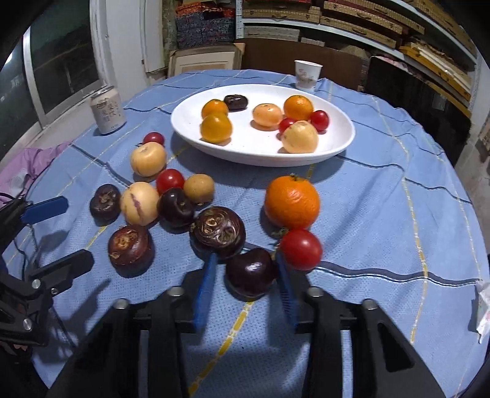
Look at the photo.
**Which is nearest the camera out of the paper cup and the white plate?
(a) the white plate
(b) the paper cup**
(a) the white plate

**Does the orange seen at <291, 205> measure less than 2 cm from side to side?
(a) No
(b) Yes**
(a) No

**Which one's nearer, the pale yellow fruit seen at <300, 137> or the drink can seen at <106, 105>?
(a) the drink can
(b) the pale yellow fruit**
(b) the pale yellow fruit

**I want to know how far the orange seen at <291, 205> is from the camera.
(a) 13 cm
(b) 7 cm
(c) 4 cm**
(a) 13 cm

